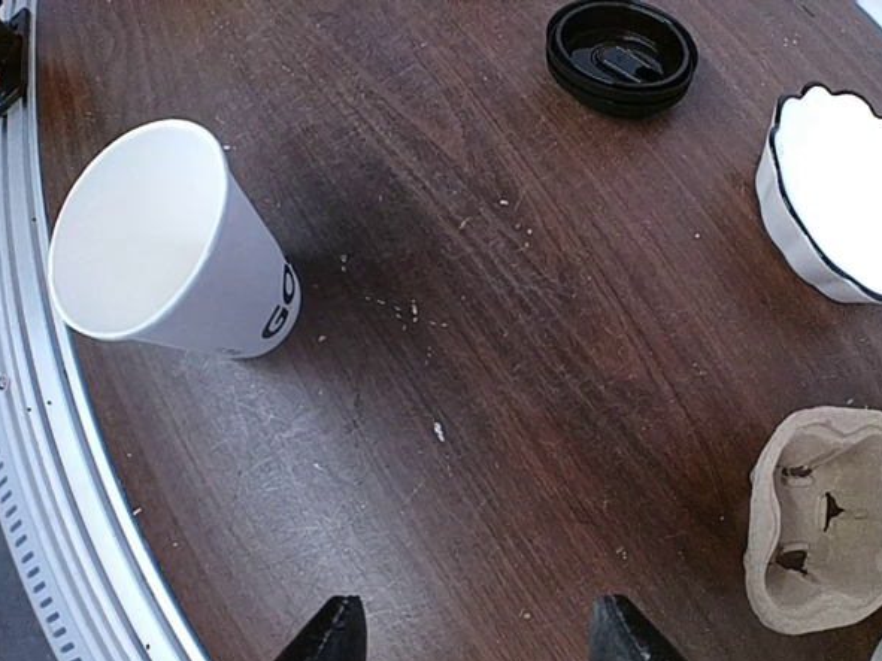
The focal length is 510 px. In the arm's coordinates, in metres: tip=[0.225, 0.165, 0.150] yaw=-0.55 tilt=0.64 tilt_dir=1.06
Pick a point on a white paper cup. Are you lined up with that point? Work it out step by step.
White paper cup: at (164, 257)
Where the gripper would land if lowered straight down: (485, 536)
Offset right in the image: about -0.107 m
Offset up in the image: about 0.101 m
Image right, in the arm's axes = (cos(yaw), sin(yaw)) = (cos(-0.55), sin(-0.55)) = (0.853, -0.523)
Image up, in the arm's axes = (-sin(yaw), cos(yaw)) = (0.523, 0.853)
Move = offset right * image right + offset up * image up = -0.107 * (0.853, -0.523) + 0.101 * (0.523, 0.853) = (-0.038, 0.142) m
Goal = tip + move = (0.225, 0.165) + (-0.038, 0.142) = (0.187, 0.307) m
Length of the move = sqrt((-0.038)^2 + 0.142^2) = 0.147 m
Lined up (within 0.02 m)? 0.147 >= 0.02, so no
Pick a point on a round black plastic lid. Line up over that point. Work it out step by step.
Round black plastic lid: at (621, 55)
Where the gripper would land if lowered straight down: (485, 536)
Offset right in the image: about 0.090 m
Offset up in the image: about 0.268 m
Image right, in the arm's axes = (cos(yaw), sin(yaw)) = (cos(-0.55), sin(-0.55)) = (0.853, -0.523)
Image up, in the arm's axes = (-sin(yaw), cos(yaw)) = (0.523, 0.853)
Move = offset right * image right + offset up * image up = 0.090 * (0.853, -0.523) + 0.268 * (0.523, 0.853) = (0.217, 0.182) m
Goal = tip + move = (0.225, 0.165) + (0.217, 0.182) = (0.442, 0.347) m
Length of the move = sqrt(0.217^2 + 0.182^2) = 0.283 m
Lined up before the move (within 0.02 m)? 0.283 >= 0.02, so no
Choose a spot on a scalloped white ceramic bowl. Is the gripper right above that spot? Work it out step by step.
Scalloped white ceramic bowl: at (846, 194)
Where the gripper would land if lowered straight down: (485, 536)
Offset right in the image: about 0.235 m
Offset up in the image: about 0.184 m
Image right, in the arm's axes = (cos(yaw), sin(yaw)) = (cos(-0.55), sin(-0.55)) = (0.853, -0.523)
Image up, in the arm's axes = (-sin(yaw), cos(yaw)) = (0.523, 0.853)
Move = offset right * image right + offset up * image up = 0.235 * (0.853, -0.523) + 0.184 * (0.523, 0.853) = (0.297, 0.034) m
Goal = tip + move = (0.225, 0.165) + (0.297, 0.034) = (0.522, 0.199) m
Length of the move = sqrt(0.297^2 + 0.034^2) = 0.299 m
Lined up (within 0.02 m)? 0.299 >= 0.02, so no
